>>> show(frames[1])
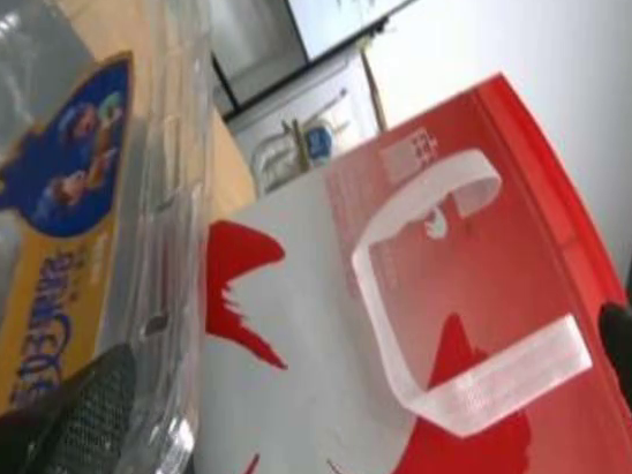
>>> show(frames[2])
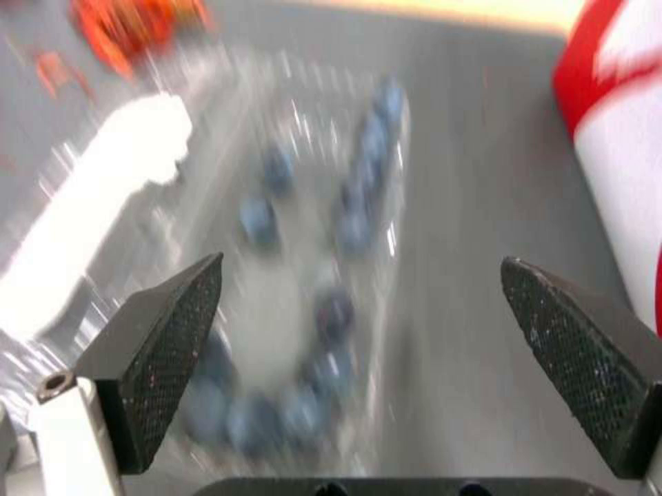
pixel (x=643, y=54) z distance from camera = 18.2cm
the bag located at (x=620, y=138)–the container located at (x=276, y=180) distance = 20.6cm
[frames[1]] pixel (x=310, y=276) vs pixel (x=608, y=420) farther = pixel (x=310, y=276)
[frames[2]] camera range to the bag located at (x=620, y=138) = 19.1cm
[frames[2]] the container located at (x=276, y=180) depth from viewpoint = 22.2cm
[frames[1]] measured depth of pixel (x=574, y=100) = 369.1cm
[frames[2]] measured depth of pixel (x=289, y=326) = 17.2cm
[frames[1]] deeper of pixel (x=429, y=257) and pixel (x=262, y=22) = pixel (x=262, y=22)
